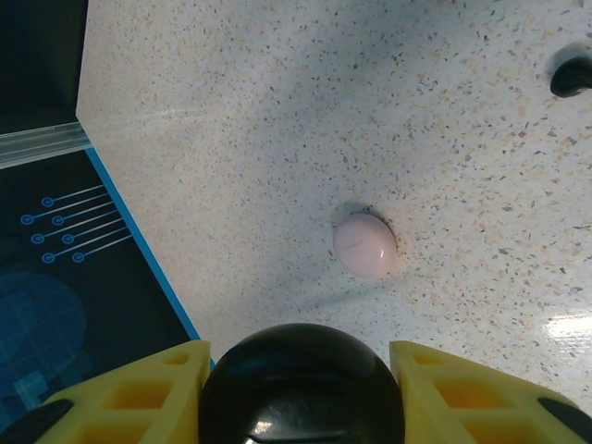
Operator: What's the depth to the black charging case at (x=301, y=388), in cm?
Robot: Around 7.4 cm.
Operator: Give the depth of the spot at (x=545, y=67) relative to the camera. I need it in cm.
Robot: About 16.4 cm from the camera.
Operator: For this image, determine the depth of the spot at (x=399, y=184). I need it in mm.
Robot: Maybe 239 mm.
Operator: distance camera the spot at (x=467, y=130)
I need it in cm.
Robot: It's about 19.7 cm away.
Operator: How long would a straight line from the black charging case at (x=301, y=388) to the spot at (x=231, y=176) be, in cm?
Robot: Roughly 31.3 cm in a straight line.
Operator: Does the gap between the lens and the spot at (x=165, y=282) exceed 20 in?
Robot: Yes
